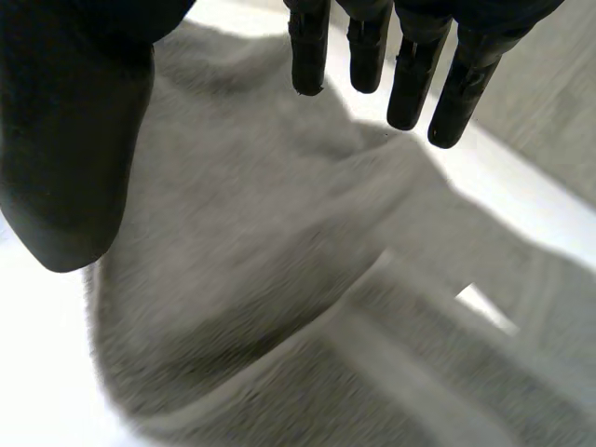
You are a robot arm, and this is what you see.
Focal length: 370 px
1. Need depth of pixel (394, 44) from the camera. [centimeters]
79.6 cm.
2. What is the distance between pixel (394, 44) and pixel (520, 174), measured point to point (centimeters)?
39.8 cm.
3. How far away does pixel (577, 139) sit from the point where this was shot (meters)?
0.574 m.
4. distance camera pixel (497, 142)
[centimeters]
65.7 cm.
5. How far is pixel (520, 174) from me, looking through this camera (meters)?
0.597 m.
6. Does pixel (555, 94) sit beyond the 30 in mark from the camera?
No.
